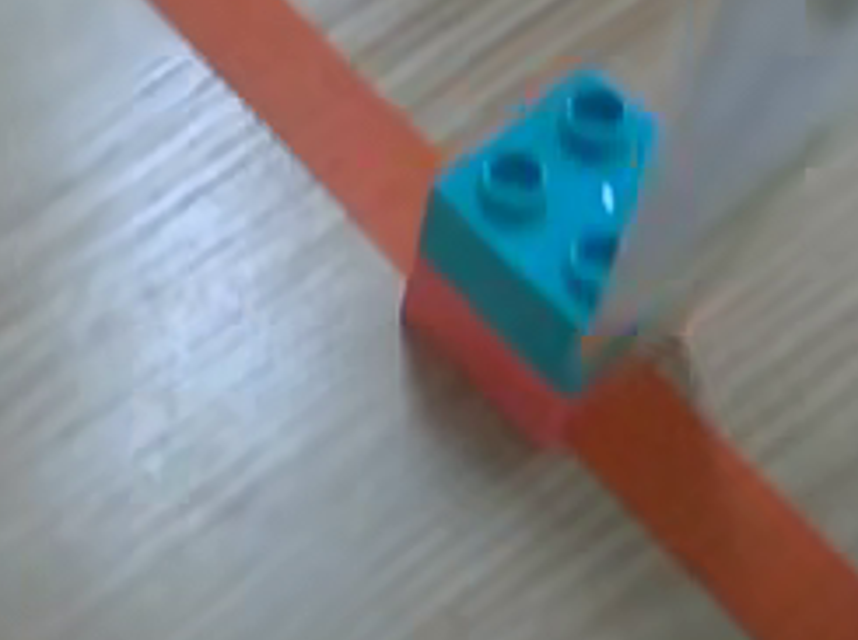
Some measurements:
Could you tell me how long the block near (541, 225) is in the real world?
~37 millimeters

